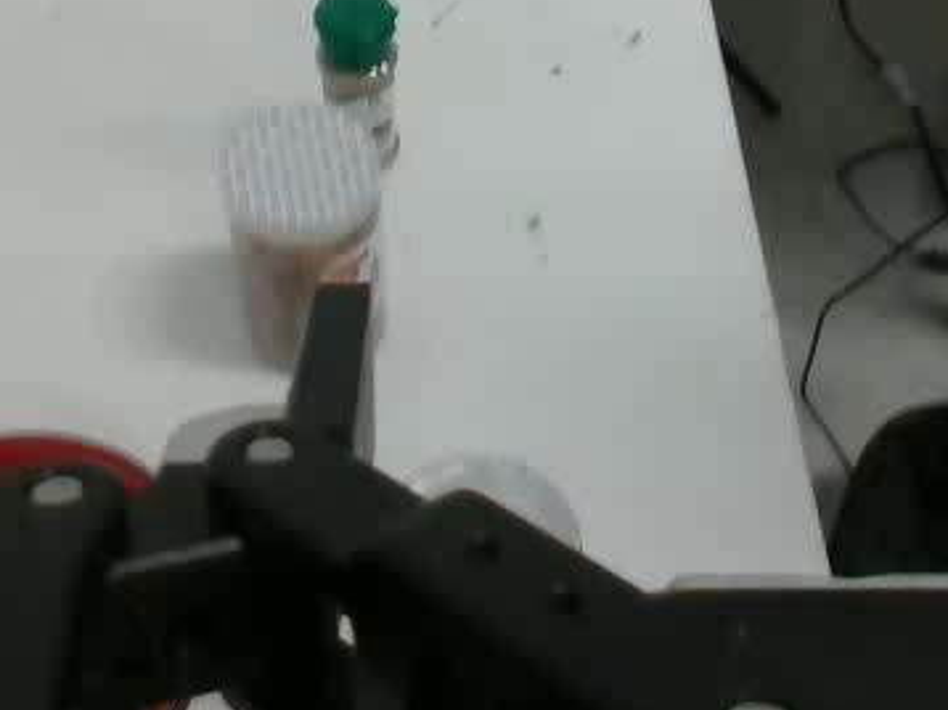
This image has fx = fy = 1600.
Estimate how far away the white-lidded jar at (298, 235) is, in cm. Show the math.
True size ~ 5.9 cm
Edges: (231, 235), (377, 235)
Size in the image = 377 - 231 = 146 px
Depth = focal length * true size / size in the image = 1600 * 5.9 / 146 = 64.7 cm
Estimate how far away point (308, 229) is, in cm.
62.4
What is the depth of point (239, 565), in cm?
13.2
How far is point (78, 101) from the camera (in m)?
0.814
